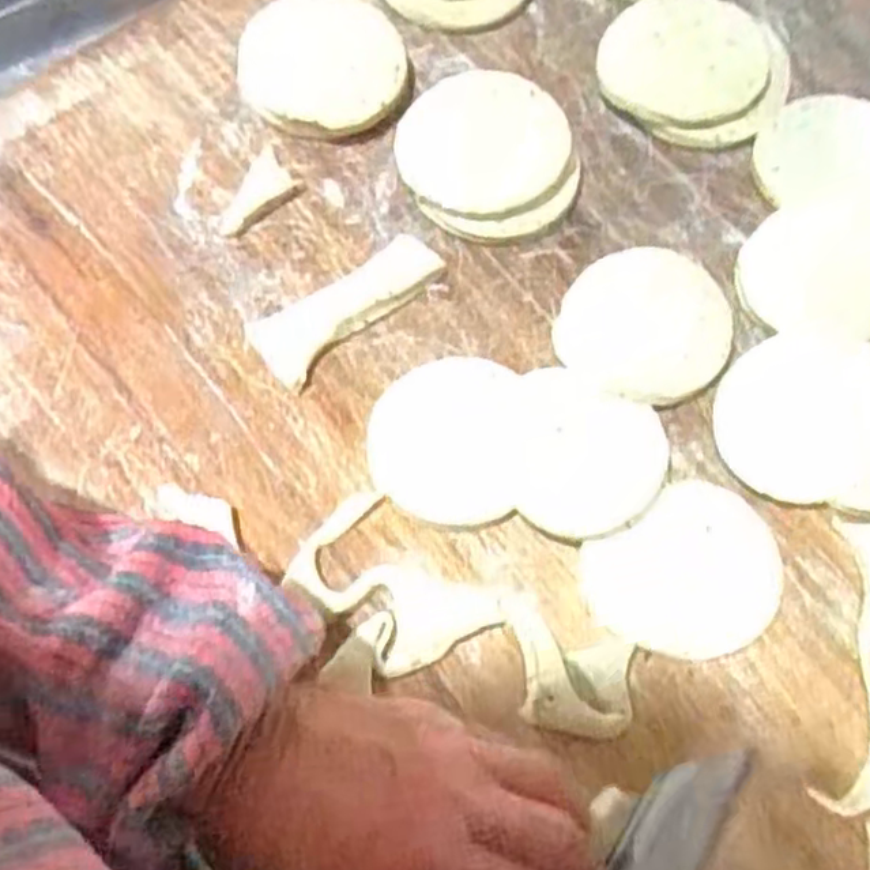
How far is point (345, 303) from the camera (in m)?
0.405
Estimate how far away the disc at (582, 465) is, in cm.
39.0
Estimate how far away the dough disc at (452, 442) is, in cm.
39.5
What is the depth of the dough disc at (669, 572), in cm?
37.9
